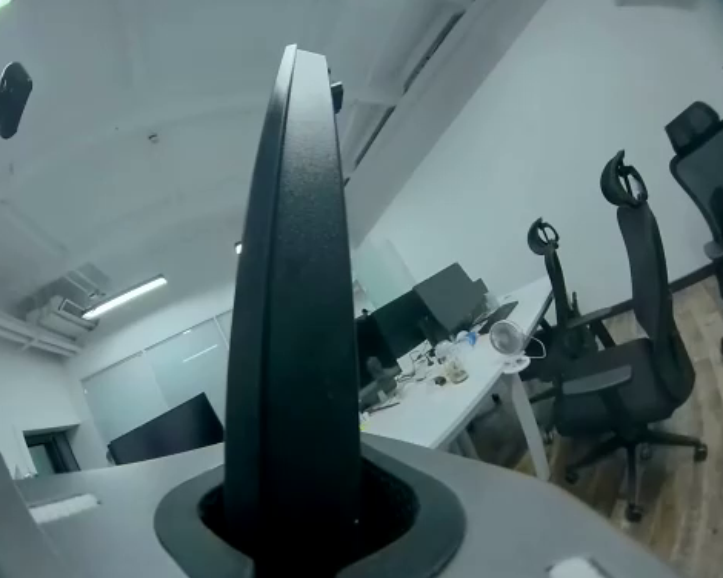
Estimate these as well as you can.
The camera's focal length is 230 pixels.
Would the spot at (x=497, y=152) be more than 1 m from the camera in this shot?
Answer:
yes
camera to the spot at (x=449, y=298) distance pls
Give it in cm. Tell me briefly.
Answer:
The camera is separated from the spot at (x=449, y=298) by 157.4 cm.
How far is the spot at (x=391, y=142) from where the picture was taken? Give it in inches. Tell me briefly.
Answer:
Measured from the camera, the spot at (x=391, y=142) is 125.9 in away.
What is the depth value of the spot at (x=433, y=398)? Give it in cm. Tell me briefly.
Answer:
The spot at (x=433, y=398) sits 91.4 cm from the camera.
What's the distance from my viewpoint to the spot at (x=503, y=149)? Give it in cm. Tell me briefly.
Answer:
From the viewpoint of this photo, the spot at (x=503, y=149) is 218.3 cm away.
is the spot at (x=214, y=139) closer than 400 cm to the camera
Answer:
yes
